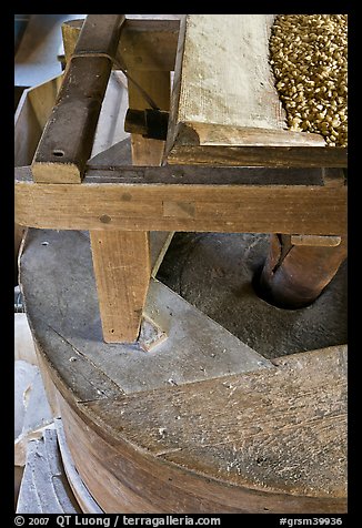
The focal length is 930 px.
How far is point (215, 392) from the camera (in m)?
1.505
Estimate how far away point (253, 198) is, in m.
1.320
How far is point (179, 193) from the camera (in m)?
1.326
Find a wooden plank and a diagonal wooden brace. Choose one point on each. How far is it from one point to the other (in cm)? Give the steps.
Wooden plank: pixel (182, 207), depth ≈ 134.1 cm
Diagonal wooden brace: pixel (79, 103), depth ≈ 143.2 cm
Difference across the image ≈ 23.1 cm
Depth difference = 143.2 − 134.1 = 9.1 cm
Total distance = √(difference across the image² + depth difference²) = √(23.1² + 9.1²) = 24.8 cm
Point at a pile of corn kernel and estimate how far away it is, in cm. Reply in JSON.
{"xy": [312, 72], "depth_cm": 142.2}
